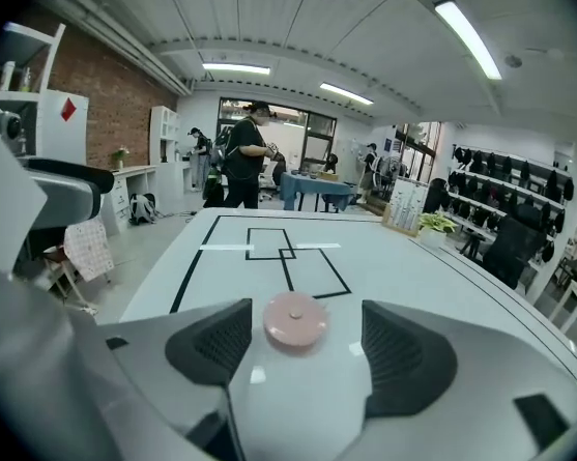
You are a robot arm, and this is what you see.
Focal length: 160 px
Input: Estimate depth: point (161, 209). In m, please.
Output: 2.395 metres
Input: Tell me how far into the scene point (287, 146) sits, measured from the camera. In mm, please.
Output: 4210 millimetres
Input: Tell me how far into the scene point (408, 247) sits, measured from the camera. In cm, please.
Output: 27.9 centimetres
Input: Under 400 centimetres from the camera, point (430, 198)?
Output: yes
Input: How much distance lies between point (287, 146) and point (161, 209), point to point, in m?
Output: 3.558 metres
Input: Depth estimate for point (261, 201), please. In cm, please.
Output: 341.0 centimetres
